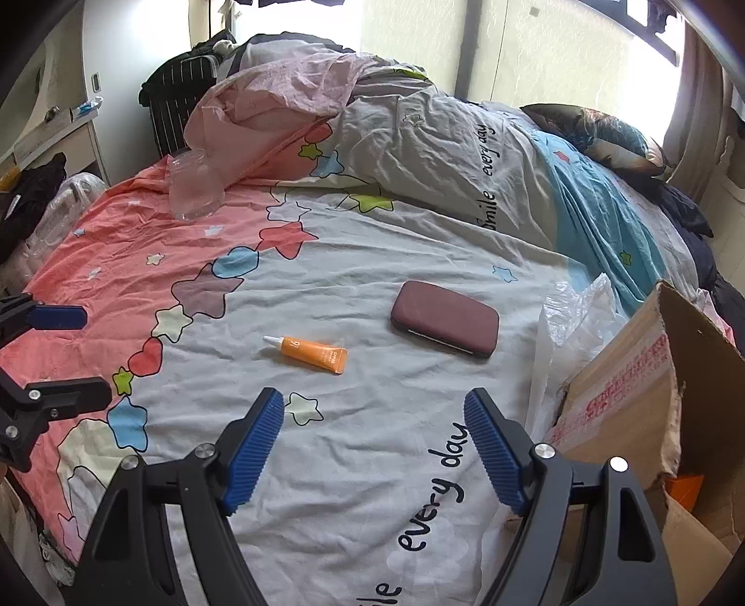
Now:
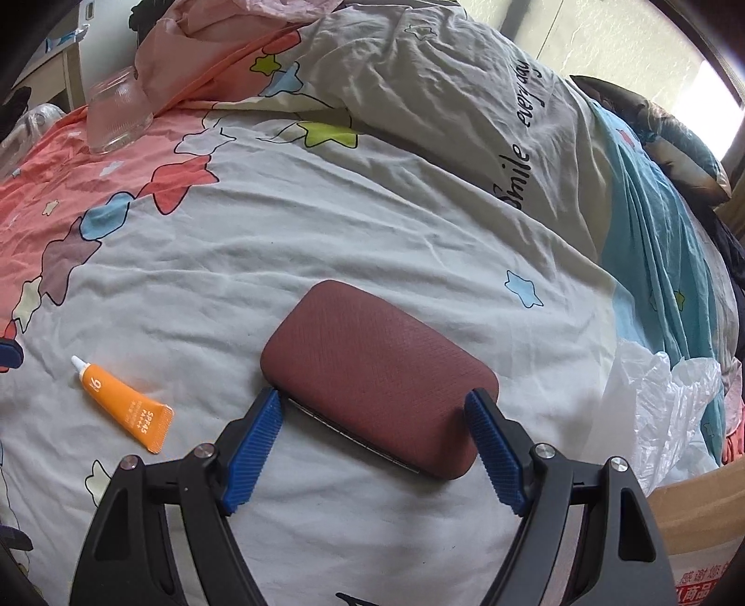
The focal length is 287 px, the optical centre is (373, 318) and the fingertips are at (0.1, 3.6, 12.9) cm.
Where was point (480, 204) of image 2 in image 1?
[471, 233]
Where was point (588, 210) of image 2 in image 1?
[539, 218]
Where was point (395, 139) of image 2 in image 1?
[414, 201]
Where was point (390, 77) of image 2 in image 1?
[402, 159]
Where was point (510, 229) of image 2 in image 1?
[490, 243]
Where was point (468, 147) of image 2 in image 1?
[457, 199]
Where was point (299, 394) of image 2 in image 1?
[415, 326]
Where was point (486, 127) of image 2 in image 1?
[465, 184]
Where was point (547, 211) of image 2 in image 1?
[511, 226]
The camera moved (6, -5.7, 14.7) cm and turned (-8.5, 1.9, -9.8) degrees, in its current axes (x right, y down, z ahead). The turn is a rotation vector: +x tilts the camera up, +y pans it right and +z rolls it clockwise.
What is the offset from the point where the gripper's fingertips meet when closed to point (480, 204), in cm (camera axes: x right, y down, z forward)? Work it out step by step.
Match in image 1: (471, 233)
Lens distortion: too large to triangulate
Depth by eye ≈ 19.9 cm
Right of the camera ≈ 8.3 cm
Down from the camera ≈ -8.8 cm
From the fingertips = (right, down, depth) - fingertips = (8.3, -8.8, 19.9) - (0.1, 3.6, 12.9) = (8.2, -12.4, 7.0) cm
Between the fingers? no
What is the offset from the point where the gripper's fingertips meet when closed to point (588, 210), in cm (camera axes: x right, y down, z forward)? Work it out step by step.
Match in image 1: (539, 218)
Lens distortion: too large to triangulate
Depth by eye ≈ 20.8 cm
Right of the camera ≈ 21.2 cm
Down from the camera ≈ -10.6 cm
From the fingertips = (right, down, depth) - fingertips = (21.2, -10.6, 20.8) - (0.1, 3.6, 12.9) = (21.1, -14.2, 7.9) cm
Between the fingers? no
